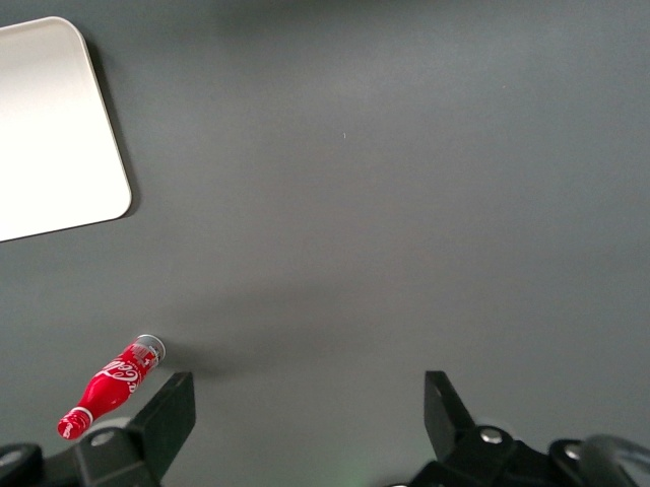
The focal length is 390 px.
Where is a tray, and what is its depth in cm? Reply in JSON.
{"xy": [51, 123], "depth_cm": 53.2}
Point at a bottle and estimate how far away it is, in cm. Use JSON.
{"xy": [112, 385], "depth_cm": 49.5}
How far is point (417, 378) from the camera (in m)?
0.612
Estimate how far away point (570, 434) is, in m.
0.630
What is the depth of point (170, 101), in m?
0.526
